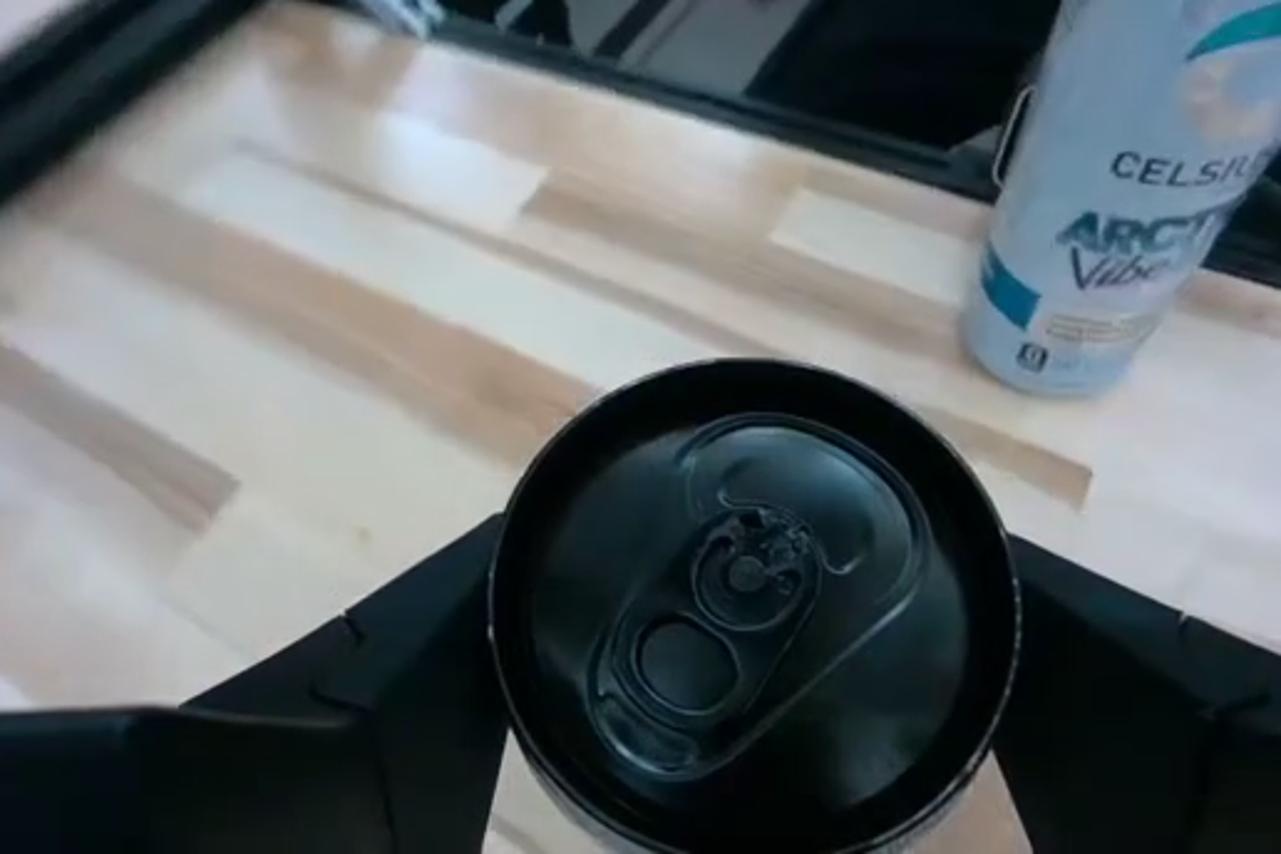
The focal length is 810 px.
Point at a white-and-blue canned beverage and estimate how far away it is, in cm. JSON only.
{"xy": [1197, 45], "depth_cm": 16.0}
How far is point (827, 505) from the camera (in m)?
0.10
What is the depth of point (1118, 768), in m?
0.07
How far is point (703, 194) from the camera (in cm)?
37.3
